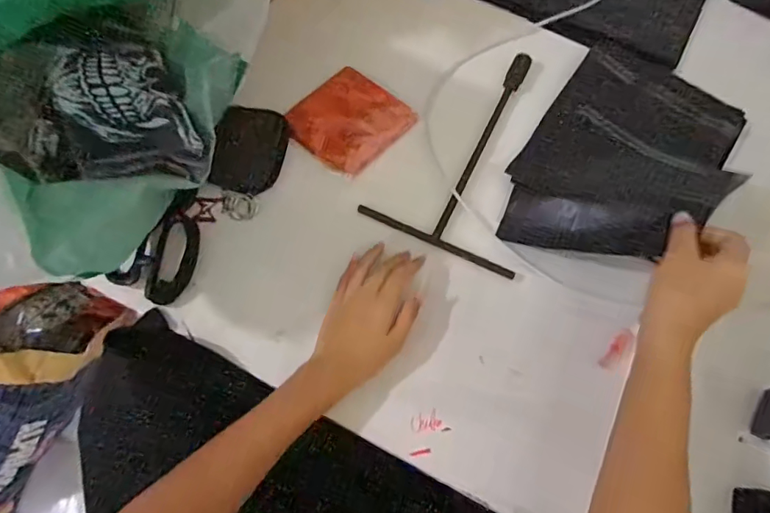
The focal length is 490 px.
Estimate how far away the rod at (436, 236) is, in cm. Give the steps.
Edges: (513, 59), (513, 279)
Physical size ≈ 26.2 cm
Size in the image = 279 − 59 = 220 px
Depth = focal length × physical size / size in the image = 490 × 26.2 / 220 = 58.4 cm
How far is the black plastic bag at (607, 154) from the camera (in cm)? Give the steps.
Edges: (505, 173), (743, 174)
Physical size ≈ 26.7 cm
Size in the image = √((743 − 505)² + (174 − 173)²) = 238 px
Depth = focal length × physical size / size in the image = 490 × 26.7 / 238 = 55.0 cm
